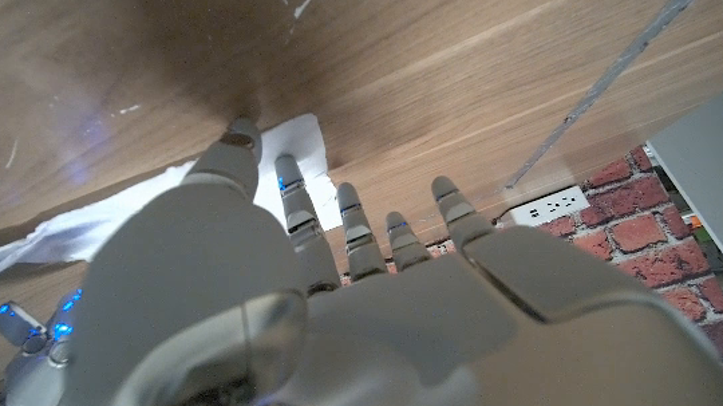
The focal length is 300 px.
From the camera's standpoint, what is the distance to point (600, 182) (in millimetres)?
728

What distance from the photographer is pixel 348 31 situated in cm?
11.8

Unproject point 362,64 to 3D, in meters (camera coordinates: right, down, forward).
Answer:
(0.000, -0.058, 0.137)

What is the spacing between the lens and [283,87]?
0.131 meters

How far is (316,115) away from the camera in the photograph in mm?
156

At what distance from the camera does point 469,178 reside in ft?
1.186

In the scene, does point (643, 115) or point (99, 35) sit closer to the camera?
point (99, 35)

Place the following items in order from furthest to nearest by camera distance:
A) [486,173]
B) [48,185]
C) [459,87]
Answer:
[486,173]
[459,87]
[48,185]

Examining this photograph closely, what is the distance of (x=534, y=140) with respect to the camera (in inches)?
12.43

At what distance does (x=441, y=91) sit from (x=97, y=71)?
16.3cm

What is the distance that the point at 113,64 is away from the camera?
3.66 inches

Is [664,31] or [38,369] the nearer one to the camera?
[38,369]

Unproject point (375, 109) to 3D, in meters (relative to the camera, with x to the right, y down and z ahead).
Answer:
(0.007, -0.049, 0.172)

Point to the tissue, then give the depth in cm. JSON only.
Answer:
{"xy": [109, 216], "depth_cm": 16.4}

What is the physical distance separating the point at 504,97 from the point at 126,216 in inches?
10.05

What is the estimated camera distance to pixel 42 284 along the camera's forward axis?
0.716ft

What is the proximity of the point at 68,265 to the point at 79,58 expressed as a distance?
19.9cm

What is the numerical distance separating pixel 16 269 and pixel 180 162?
16.2 cm
